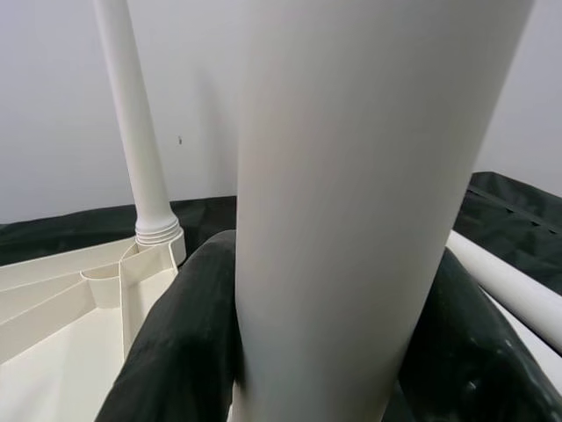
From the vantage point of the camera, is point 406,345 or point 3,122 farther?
point 3,122

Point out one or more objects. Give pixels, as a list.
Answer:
- held leg (369, 194)

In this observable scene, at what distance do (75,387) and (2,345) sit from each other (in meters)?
0.09

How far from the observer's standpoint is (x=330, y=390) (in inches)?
2.36

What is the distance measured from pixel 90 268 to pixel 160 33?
34.2cm

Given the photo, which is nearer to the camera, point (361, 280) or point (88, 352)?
point (361, 280)

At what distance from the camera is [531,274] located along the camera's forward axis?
1.284ft

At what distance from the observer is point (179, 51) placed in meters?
0.52

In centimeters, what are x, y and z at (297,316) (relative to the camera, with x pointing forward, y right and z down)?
(5.6, 0.3, 1.7)

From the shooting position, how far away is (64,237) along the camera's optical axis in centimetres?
54.8

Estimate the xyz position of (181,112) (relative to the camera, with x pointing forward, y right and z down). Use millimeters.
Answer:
(552, -156, -148)

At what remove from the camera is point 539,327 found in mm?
279

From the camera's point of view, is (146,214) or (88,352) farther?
(146,214)

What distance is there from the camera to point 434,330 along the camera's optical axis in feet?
0.19

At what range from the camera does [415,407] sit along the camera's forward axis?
0.06m

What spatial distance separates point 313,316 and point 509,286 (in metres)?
0.34

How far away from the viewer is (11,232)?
1.881 feet
